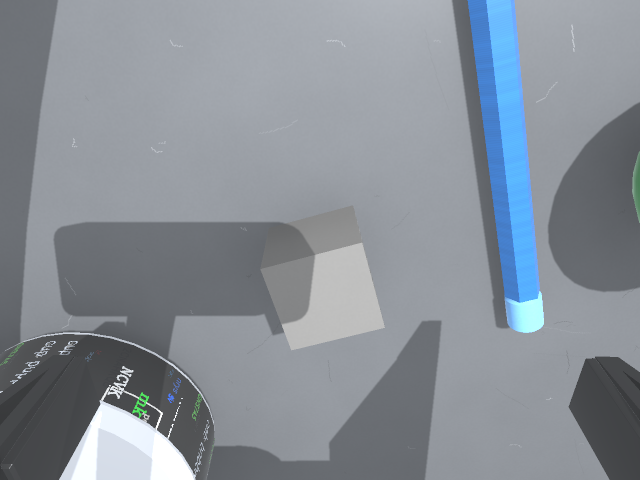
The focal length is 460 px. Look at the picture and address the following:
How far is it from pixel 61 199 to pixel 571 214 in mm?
153

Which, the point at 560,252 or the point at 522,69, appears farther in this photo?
the point at 560,252

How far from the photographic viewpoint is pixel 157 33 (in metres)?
0.117

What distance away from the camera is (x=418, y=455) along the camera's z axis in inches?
7.19

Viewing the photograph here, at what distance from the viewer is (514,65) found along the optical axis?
0.113m

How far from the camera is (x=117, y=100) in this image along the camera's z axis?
4.89 inches

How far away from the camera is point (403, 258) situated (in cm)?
14.6

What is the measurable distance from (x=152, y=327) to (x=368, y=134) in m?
0.095

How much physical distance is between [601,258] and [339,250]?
0.299 feet

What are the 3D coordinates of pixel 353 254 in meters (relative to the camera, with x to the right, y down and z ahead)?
(0.008, 0.004, 0.115)

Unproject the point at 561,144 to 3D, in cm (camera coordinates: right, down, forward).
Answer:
(6.9, -2.7, 13.1)

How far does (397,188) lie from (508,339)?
0.229 ft

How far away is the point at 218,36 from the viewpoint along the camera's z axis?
4.65 inches

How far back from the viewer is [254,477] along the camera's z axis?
18.6cm

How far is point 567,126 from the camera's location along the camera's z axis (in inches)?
5.09

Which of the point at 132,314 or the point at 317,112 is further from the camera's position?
the point at 132,314

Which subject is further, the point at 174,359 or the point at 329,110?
the point at 174,359

